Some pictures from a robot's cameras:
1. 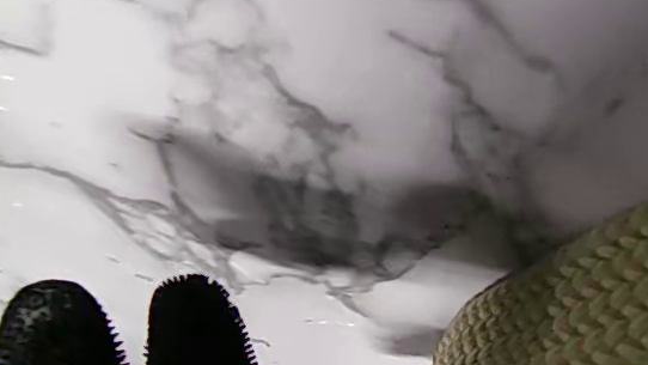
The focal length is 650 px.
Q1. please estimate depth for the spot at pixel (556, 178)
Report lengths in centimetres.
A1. 11.0 centimeters

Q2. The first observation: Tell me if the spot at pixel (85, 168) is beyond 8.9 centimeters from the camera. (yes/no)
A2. yes

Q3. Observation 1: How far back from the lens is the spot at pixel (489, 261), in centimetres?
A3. 13.5 centimeters

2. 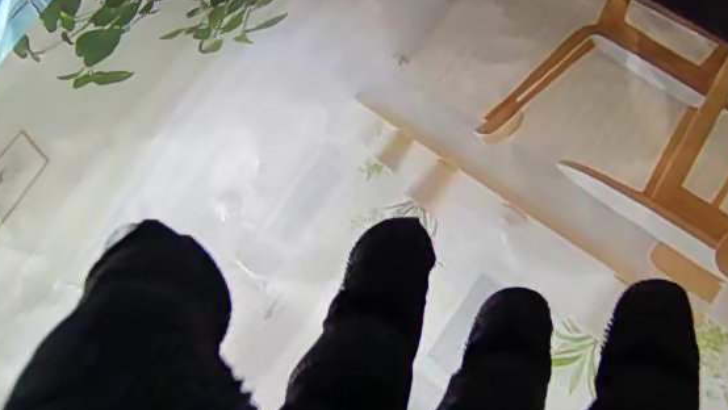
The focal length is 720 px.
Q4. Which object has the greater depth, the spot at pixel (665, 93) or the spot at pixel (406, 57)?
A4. the spot at pixel (406, 57)

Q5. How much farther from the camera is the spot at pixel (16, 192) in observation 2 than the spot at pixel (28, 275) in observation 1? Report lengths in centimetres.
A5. 73.6 centimeters

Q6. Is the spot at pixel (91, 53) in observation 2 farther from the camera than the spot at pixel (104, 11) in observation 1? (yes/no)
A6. yes

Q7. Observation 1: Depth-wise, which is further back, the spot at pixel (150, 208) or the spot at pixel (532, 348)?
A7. the spot at pixel (150, 208)

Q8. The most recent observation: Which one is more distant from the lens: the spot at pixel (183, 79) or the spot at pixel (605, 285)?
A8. the spot at pixel (183, 79)

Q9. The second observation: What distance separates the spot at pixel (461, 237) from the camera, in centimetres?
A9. 67.6 centimeters

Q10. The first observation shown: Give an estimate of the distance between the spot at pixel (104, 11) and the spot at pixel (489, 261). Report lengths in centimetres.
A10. 8.3 centimeters

